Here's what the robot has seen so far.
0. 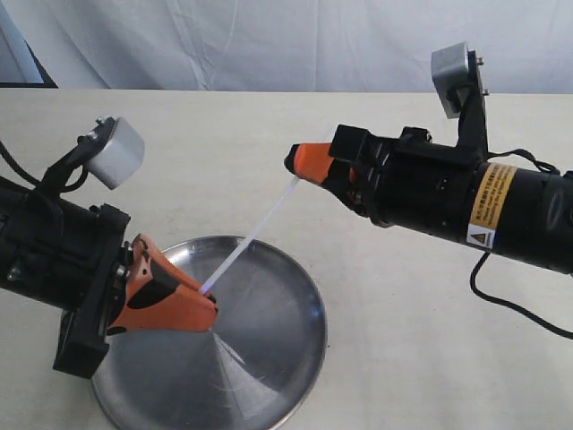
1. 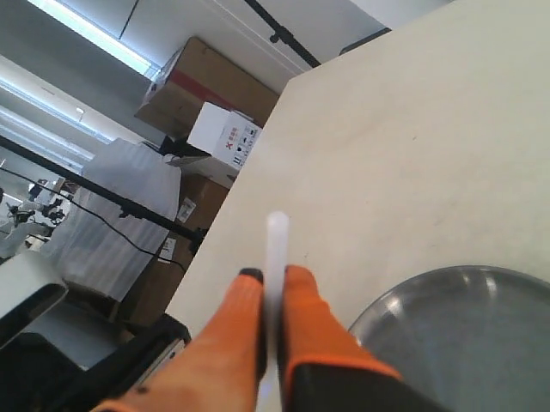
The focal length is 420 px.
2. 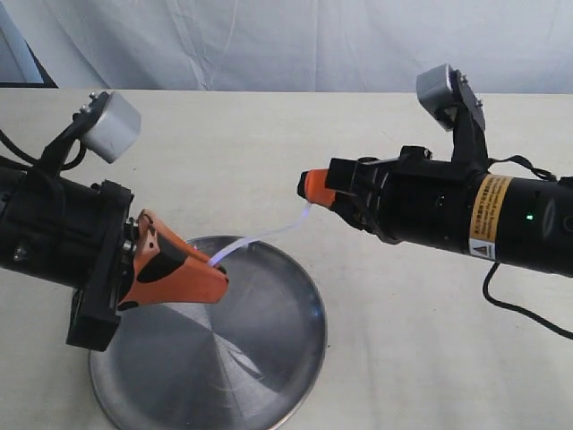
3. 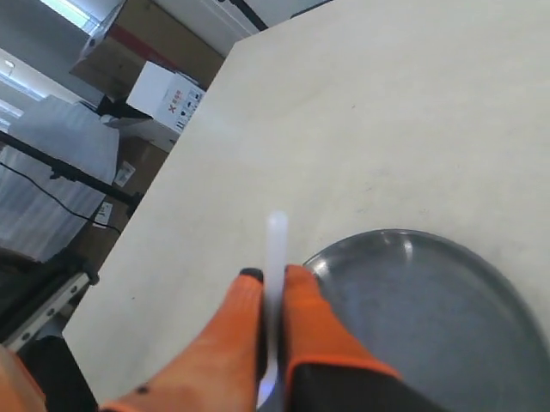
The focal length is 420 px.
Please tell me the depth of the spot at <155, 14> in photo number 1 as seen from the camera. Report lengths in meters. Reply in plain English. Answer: Somewhere near 2.42m.
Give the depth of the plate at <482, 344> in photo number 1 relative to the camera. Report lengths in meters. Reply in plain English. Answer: Estimated at 0.29m.
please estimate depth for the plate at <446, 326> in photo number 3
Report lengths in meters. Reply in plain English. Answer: The plate at <446, 326> in photo number 3 sits about 0.28m away.
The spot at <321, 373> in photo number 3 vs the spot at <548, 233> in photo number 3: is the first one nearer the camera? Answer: Yes.
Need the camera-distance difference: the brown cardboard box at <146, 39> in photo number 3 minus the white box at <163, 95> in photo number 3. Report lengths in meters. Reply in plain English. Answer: About 0.30m.
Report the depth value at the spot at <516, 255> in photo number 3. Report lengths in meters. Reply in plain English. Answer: Close to 0.28m.
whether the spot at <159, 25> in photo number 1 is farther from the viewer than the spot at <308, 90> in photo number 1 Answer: Yes.
